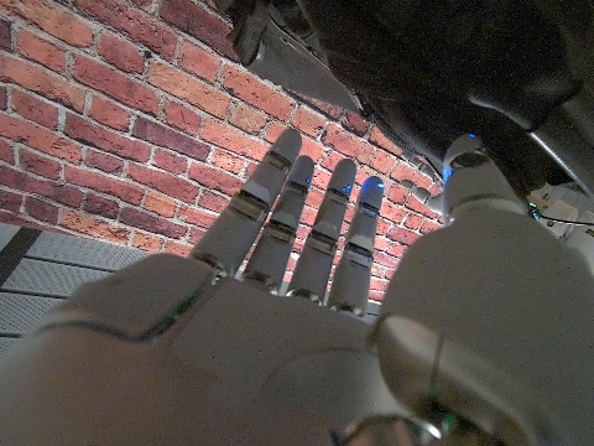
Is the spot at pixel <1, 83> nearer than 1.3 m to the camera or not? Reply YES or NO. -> YES
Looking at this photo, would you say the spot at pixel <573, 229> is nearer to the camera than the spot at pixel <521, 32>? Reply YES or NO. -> NO
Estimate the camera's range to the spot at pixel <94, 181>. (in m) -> 0.859 m, roughly.
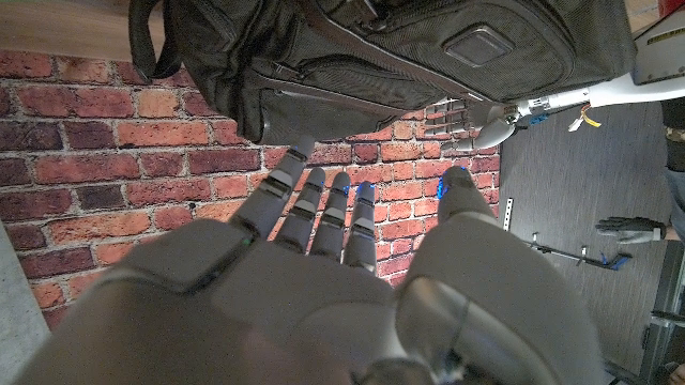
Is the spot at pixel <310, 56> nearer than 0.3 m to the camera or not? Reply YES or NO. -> YES
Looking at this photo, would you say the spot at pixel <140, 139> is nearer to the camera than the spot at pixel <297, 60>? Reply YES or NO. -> NO
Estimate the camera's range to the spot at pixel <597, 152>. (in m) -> 1.446 m, roughly.
